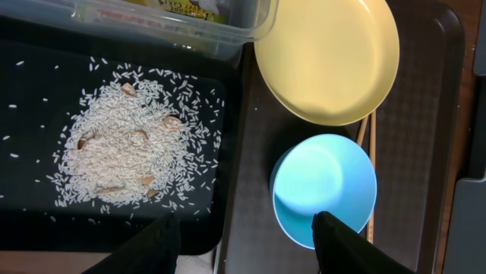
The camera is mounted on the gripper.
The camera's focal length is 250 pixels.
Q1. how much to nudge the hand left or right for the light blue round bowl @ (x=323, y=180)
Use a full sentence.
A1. The horizontal offset in the image from the tool tip to the light blue round bowl @ (x=323, y=180) is 9.6 centimetres to the right.

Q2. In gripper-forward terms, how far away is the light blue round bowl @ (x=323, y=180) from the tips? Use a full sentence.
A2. In the pointing direction, the distance still to close between the jaws and the light blue round bowl @ (x=323, y=180) is 17.8 centimetres.

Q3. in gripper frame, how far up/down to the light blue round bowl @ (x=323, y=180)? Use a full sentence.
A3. For the arm to point straight at the light blue round bowl @ (x=323, y=180), its up/down shift in the gripper's own frame is 10.7 centimetres down.

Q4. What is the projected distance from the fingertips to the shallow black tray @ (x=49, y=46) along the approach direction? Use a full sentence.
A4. To be level with the shallow black tray @ (x=49, y=46), the gripper must still advance 17.3 centimetres.

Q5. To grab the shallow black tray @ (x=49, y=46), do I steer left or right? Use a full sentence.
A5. To reach the shallow black tray @ (x=49, y=46), the hand has to go left.

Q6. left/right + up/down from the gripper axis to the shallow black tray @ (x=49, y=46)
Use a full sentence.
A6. To center the shallow black tray @ (x=49, y=46) on the tool axis, the gripper moves 18.4 centimetres to the left and 4.8 centimetres up.

